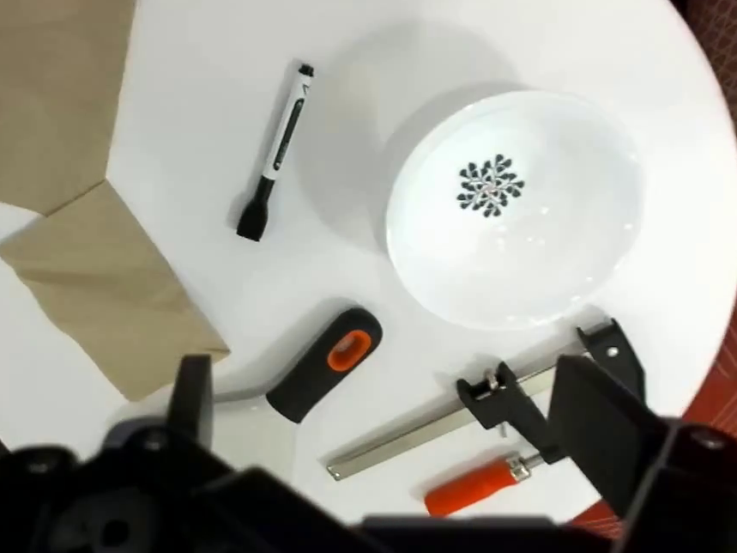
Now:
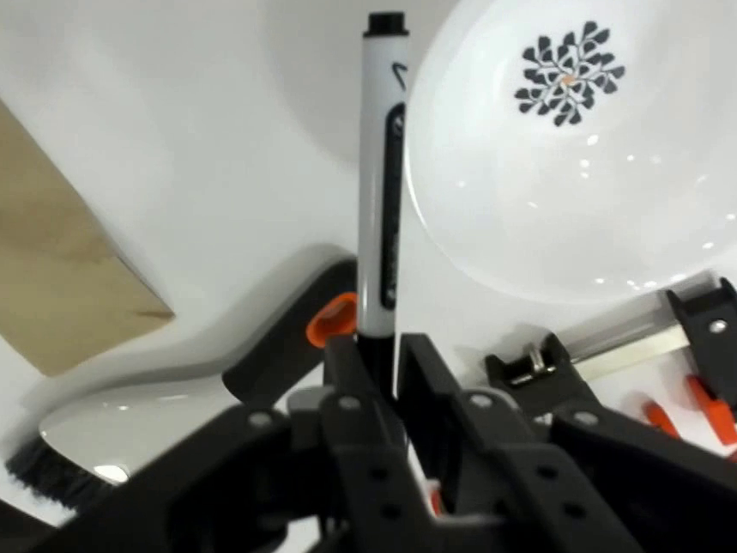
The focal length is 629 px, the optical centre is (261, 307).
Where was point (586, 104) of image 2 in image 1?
[502, 203]
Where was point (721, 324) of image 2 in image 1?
[614, 350]
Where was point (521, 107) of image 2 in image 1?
[461, 205]
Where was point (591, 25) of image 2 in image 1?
[500, 156]
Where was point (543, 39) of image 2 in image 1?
[471, 164]
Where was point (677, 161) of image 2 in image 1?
[562, 238]
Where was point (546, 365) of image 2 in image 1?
[499, 385]
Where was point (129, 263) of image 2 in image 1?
[198, 311]
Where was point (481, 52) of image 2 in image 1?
[434, 172]
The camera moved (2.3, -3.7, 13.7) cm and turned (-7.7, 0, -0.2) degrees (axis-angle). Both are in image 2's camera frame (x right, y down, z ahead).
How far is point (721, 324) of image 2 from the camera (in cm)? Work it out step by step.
In image 1: (614, 350)
Lens distortion: small
Without the rotation = (614, 350) rotated by (7.7, 0, 0.2) degrees = (614, 267)
Parallax in x = 614 − 721 = -107 px
Pixels from centre = 614 − 261 = 353 px
Depth = (focal length × move right − pixels from centre × move ahead) ÷ parallax = (629 × 2.3 − 353 × 13.7) ÷ (-107) = (1446.7 − 4836.1) ÷ (-107) = -3389.4 ÷ (-107) = 31.7 cm
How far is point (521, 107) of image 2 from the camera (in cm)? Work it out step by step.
In image 1: (461, 205)
Lens distortion: small
Without the rotation = (461, 205) rotated by (7.7, 0, 0.2) degrees = (468, 116)
Parallax in x = 468 − 521 = -53 px
Pixels from centre = 468 − 261 = 207 px
Depth = (focal length × move right − pixels from centre × move ahead) ÷ parallax = (629 × 2.3 − 207 × 13.7) ÷ (-53) = (1446.7 − 2835.9) ÷ (-53) = -1389.2 ÷ (-53) = 26.2 cm
